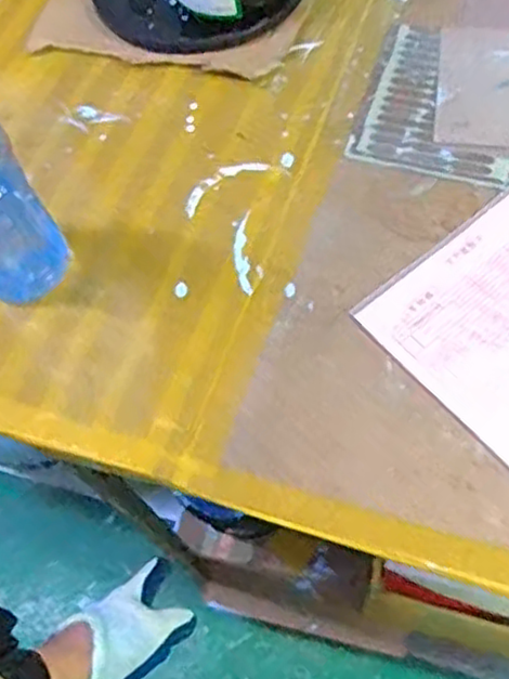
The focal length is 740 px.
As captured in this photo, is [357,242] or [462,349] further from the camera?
[357,242]

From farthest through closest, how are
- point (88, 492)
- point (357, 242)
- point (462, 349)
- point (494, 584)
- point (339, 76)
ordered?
1. point (88, 492)
2. point (339, 76)
3. point (357, 242)
4. point (462, 349)
5. point (494, 584)

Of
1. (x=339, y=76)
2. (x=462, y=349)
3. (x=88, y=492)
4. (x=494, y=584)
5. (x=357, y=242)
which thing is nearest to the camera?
(x=494, y=584)

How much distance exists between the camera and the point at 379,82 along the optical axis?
0.663 meters

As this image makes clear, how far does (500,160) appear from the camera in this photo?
0.604 meters

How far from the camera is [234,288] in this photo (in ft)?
1.856

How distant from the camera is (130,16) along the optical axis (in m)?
0.721

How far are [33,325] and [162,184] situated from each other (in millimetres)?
162

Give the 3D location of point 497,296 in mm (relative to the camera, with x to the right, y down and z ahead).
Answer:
(181, -32, 541)

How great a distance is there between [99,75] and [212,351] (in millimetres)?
326

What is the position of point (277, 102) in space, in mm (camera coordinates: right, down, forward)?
(21, -213, 660)

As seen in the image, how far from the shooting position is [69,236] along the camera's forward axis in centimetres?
60.7

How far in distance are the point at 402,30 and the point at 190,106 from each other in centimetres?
21.6

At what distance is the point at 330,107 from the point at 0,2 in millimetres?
387

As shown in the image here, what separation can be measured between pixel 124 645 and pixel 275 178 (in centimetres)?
38.3

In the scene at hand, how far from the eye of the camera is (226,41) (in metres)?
0.701

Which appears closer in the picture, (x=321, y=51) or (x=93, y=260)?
(x=93, y=260)

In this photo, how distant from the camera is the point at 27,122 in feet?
2.262

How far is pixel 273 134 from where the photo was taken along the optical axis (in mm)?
644

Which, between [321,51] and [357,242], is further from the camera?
[321,51]

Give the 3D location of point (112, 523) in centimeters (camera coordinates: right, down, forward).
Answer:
(-25.8, 33.5, 136.3)

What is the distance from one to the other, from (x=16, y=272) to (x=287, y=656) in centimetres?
89.6

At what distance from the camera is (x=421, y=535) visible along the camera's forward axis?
467 mm
